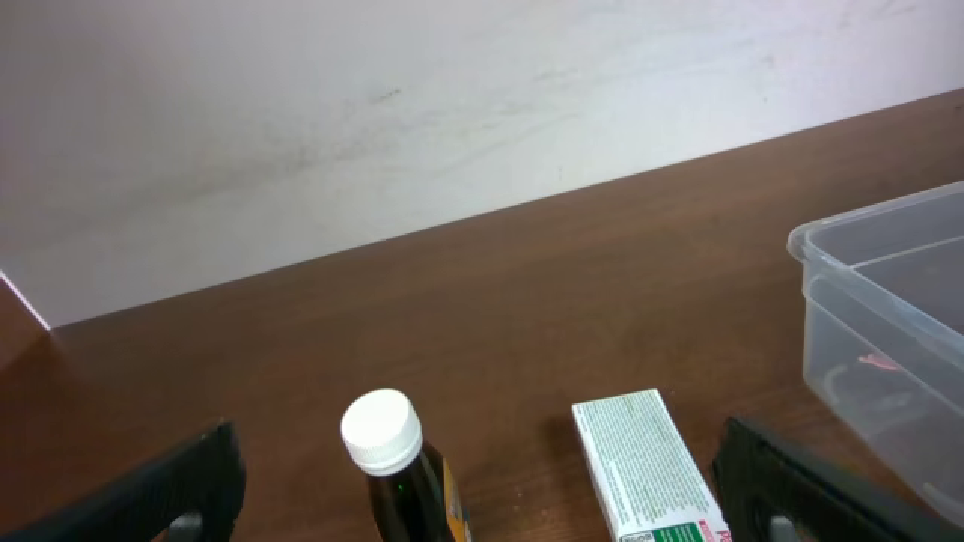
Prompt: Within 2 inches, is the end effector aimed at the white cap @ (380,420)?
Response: no

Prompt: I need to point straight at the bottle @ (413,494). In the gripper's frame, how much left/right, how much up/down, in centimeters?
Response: The in-plane displacement from the gripper axis to the bottle @ (413,494) amounts to 2.6 centimeters to the left and 8.4 centimeters down.

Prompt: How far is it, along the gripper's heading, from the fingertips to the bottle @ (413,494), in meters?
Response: Still 0.057 meters.

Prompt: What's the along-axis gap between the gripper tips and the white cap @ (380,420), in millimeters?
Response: Looks like 62 millimeters.

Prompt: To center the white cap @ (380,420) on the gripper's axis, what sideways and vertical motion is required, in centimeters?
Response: The gripper should go 3.6 centimeters to the left and 5.2 centimeters down.

